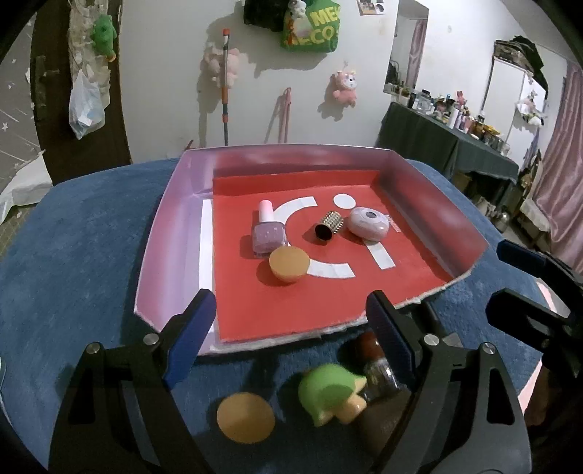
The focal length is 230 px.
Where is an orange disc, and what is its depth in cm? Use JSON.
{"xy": [245, 418], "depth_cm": 10.6}
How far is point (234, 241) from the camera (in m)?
0.239
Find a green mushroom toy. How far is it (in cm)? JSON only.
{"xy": [330, 394], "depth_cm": 11.2}
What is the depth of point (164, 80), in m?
0.942
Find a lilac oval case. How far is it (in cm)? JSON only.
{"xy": [367, 222], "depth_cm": 24.9}
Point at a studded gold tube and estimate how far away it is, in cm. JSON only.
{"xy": [329, 226], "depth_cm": 24.9}
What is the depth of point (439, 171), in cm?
104.5
